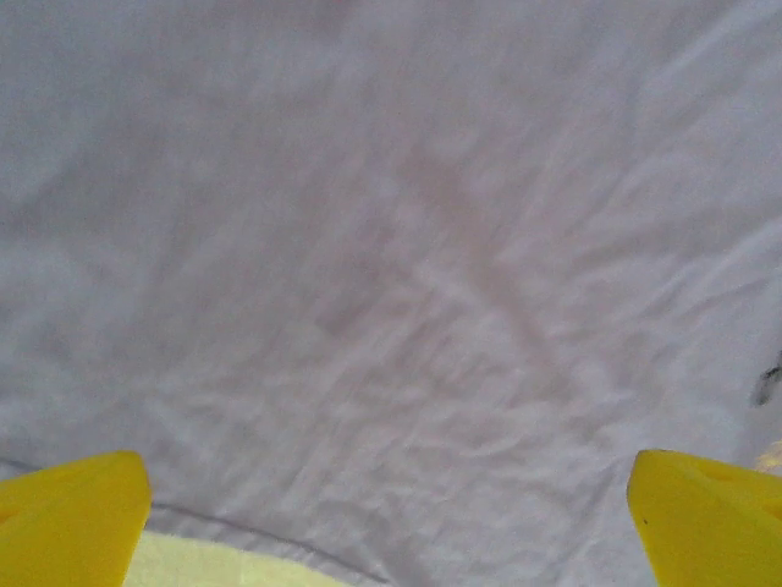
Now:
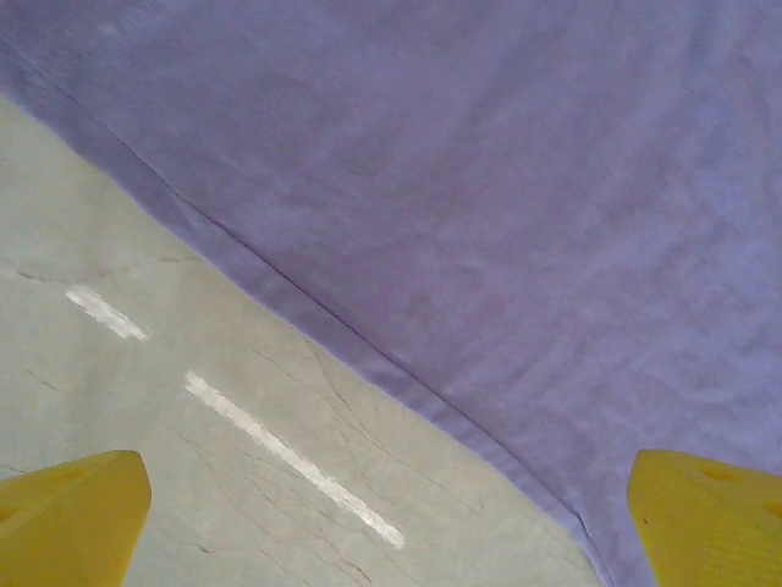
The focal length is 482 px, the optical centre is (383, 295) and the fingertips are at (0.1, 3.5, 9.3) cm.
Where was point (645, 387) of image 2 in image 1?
[425, 457]
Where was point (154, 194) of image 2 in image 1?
out of view
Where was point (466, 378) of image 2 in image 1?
[235, 497]
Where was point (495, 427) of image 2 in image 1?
[282, 529]
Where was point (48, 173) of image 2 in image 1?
out of view
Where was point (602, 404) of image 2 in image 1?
[385, 482]
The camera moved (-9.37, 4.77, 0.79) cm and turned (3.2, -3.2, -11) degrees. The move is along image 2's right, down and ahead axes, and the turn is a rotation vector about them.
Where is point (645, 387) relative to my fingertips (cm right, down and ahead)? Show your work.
Same point in image 1: (425, 457)
Lens distortion: small
Without the rotation = (425, 457) rotated by (-3.2, 3.2, 11) degrees = (418, 496)
Parallax in x = 418 - 645 = -227 px
Pixels from centre = 418 - 383 = 35 px
Depth = (focal length * move right - pixels from centre * move ahead) / parallax = (482 * (-9.37) - 35 * 0.79) / (-227) = (-4516.34 - 27.65) / (-227) = -4543.99 / (-227) = 20.0 cm
Right of the camera: about 11.0 cm
Down from the camera: about 3.9 cm
Offset = (right, down, depth) - fingertips = (11.0, 3.9, 20.0) - (0.1, 3.5, 9.3) = (10.9, 0.4, 10.7) cm
Would the fingertips close on that exact spot? no
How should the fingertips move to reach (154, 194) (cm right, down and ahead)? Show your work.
Same point in image 1: out of view, so can't triangulate
Estimated depth: about 14.6 cm
Right of the camera = (x - centre x) * depth / focal length = (154 - 383) * 14.6 / 482 = -6.9 cm
Down from the camera = (y - centre y) * depth / focal length = (194 - 295) * 14.6 / 482 = -3.1 cm
Offset = (right, down, depth) - fingertips = (-6.9, -3.1, 14.6) - (0.1, 3.5, 9.3) = (-7.0, -6.6, 5.3) cm
Would the fingertips close on that exact spot? no
